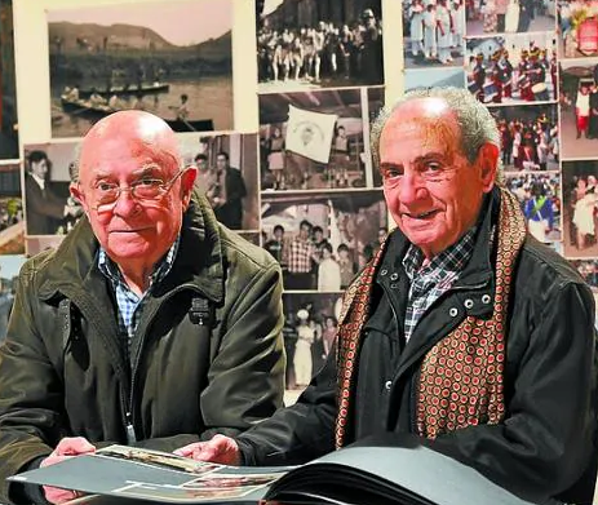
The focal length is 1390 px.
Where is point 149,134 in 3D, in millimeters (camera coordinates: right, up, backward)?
(-309, 243, -2859)

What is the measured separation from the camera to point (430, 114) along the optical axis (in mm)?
2512

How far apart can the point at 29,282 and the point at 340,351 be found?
75 centimetres

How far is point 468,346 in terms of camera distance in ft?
7.97

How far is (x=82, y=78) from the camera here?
4.45m

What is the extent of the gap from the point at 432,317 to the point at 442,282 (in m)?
0.08

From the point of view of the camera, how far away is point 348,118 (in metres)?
4.25

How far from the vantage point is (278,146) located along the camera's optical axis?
170 inches

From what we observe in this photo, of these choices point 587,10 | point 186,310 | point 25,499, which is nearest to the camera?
point 25,499

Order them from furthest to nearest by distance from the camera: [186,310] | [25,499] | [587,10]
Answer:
[587,10] → [186,310] → [25,499]

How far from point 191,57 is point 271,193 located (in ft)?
1.63

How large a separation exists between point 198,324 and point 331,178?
1.49m

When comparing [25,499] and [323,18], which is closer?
[25,499]

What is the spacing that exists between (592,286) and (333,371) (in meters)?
1.65

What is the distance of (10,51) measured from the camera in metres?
4.52

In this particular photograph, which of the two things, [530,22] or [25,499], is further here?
[530,22]

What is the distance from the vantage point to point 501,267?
2443mm

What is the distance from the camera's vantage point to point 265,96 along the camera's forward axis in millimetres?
4296

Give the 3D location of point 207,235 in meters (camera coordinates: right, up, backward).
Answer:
(-0.20, 0.04, -2.97)

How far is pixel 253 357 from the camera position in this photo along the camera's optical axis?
9.38 ft

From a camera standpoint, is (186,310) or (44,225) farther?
(44,225)

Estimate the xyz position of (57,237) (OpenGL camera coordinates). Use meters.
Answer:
(-0.79, 0.05, -4.54)

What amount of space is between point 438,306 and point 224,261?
615 millimetres
